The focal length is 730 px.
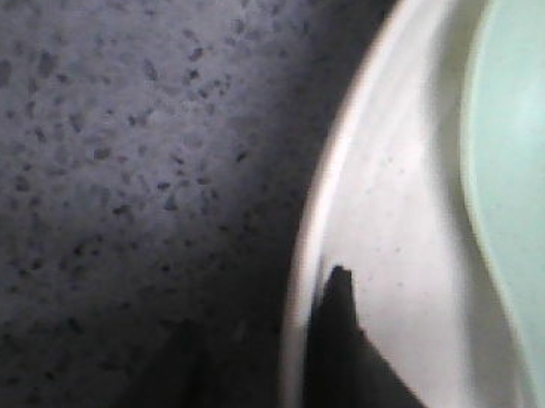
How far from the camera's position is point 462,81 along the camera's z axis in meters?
0.147

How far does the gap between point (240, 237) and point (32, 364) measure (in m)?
0.040

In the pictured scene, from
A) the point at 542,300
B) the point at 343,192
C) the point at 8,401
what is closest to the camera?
the point at 8,401

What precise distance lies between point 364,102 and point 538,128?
1.62 inches

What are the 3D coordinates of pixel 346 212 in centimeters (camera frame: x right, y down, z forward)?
(1.4, 0.2, 13.8)

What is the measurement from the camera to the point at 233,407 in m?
0.131

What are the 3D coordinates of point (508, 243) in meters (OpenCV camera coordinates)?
(0.050, 0.008, 0.154)

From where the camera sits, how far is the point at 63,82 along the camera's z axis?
0.116 m

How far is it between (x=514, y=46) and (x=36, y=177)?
0.296 ft

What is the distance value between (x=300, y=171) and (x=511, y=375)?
7.1cm

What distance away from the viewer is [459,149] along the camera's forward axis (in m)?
0.150

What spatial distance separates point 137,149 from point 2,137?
21 millimetres

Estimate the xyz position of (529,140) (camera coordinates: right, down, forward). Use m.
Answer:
(0.052, -0.013, 0.147)

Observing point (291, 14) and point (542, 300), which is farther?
point (542, 300)

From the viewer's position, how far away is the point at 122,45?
120mm

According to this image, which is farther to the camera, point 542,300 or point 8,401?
point 542,300

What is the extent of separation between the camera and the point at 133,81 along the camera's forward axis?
121 mm

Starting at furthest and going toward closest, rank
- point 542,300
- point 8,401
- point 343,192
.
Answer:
point 542,300, point 343,192, point 8,401

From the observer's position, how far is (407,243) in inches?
5.80

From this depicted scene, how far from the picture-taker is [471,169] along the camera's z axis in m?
0.147

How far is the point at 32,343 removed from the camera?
0.115 m
